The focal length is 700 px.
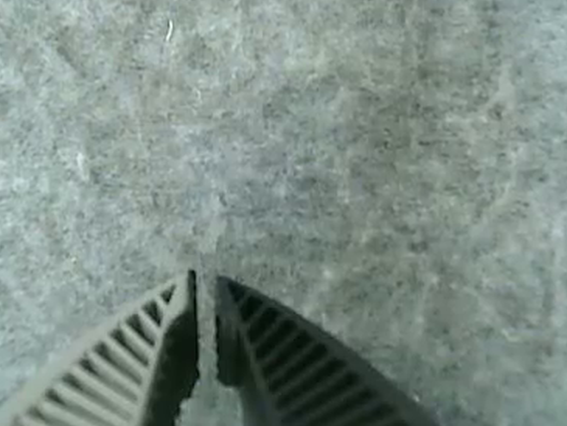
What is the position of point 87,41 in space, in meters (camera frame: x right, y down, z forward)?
(-0.047, -0.041, 0.166)

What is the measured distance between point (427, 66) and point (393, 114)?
15 millimetres

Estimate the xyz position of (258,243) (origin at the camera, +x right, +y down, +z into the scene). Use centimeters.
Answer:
(-0.6, 0.7, 15.8)

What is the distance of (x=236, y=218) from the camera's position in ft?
0.520

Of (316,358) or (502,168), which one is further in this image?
(502,168)

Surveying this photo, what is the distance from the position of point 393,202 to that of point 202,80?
53mm

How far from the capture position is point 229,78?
0.544 feet

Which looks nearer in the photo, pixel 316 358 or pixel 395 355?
pixel 316 358

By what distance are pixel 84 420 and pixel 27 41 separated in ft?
0.346

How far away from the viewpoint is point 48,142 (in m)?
0.160

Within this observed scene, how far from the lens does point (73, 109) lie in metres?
0.162

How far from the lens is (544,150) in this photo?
0.166 metres

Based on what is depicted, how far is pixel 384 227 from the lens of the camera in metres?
0.160

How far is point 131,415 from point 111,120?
8.6 cm

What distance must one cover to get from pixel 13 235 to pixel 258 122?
61 mm

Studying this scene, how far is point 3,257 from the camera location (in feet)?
0.504

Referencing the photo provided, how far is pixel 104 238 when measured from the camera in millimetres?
156

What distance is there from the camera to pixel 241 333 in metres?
0.118

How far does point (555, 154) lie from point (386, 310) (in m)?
0.055

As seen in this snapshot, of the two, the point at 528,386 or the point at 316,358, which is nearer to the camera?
the point at 316,358

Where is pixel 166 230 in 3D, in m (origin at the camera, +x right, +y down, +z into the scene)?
(-0.026, 0.004, 0.157)
